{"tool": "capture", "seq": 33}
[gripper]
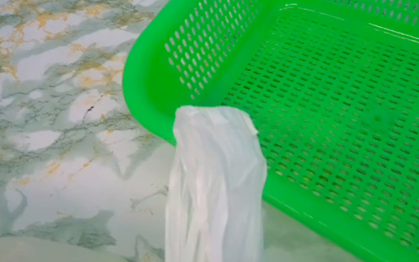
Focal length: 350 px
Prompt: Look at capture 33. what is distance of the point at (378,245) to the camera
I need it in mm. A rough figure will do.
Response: The point at (378,245) appears at a camera distance of 181 millimeters.

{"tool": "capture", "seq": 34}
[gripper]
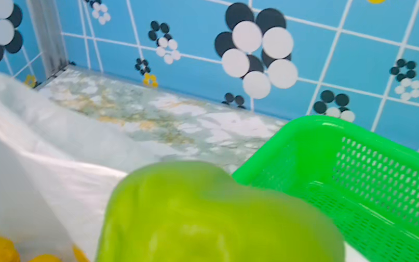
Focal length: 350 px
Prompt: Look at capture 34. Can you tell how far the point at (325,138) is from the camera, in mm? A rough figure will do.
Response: The camera sees the point at (325,138) at a depth of 497 millimeters.

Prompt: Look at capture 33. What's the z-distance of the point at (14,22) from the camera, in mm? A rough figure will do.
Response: The point at (14,22) is at a depth of 505 millimeters.

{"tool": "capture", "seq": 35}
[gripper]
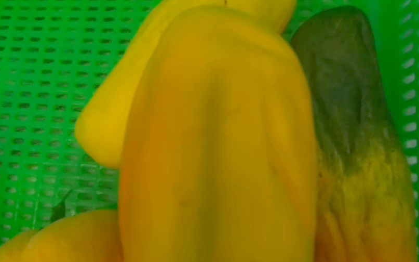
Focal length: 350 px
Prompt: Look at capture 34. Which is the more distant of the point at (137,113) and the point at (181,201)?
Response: Given the point at (137,113) and the point at (181,201), the farther one from the lens is the point at (137,113).

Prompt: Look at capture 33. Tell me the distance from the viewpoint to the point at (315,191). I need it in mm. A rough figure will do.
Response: The point at (315,191) appears at a camera distance of 293 millimeters.

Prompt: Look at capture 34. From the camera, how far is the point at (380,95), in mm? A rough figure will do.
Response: The estimated depth of the point at (380,95) from the camera is 590 millimeters.

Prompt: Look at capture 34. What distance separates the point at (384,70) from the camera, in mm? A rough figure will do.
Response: The camera sees the point at (384,70) at a depth of 566 millimeters.

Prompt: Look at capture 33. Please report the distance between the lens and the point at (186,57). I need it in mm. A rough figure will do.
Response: In camera coordinates, the point at (186,57) has a depth of 323 millimeters.

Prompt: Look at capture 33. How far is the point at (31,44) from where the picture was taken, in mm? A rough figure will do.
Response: The distance between the lens and the point at (31,44) is 472 millimeters.

